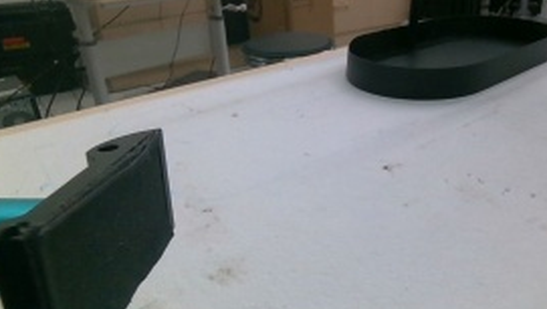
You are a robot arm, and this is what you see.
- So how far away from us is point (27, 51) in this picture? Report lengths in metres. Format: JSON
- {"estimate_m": 2.279}
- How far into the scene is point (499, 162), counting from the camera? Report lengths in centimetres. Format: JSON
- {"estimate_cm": 27.3}
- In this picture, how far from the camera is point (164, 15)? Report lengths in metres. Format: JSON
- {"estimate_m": 1.978}
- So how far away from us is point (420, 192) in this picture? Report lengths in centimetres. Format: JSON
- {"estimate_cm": 25.3}
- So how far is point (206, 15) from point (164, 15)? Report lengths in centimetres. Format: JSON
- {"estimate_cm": 19.7}
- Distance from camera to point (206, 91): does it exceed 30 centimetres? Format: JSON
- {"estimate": true}
